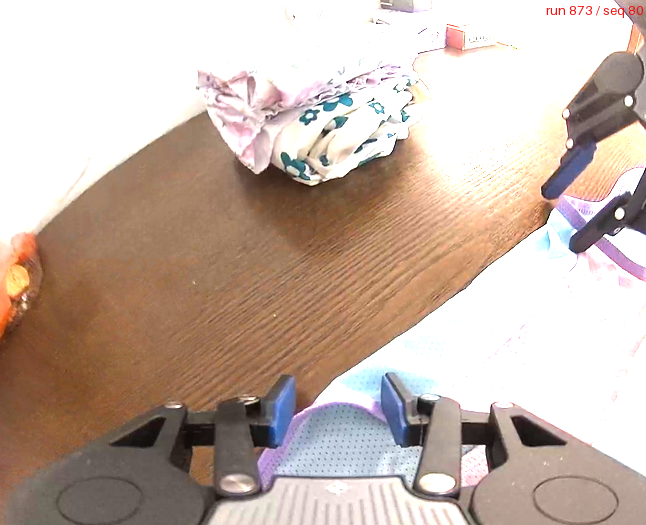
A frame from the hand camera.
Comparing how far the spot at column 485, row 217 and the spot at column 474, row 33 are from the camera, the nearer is the spot at column 485, row 217.
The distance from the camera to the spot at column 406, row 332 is 17.5 centimeters.
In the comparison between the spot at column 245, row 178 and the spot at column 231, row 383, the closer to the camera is the spot at column 231, row 383.
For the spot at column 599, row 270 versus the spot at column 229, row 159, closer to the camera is the spot at column 599, row 270.
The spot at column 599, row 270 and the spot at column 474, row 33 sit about 45.4 centimeters from each other.
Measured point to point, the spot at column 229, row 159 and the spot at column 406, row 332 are 22.9 centimeters apart.
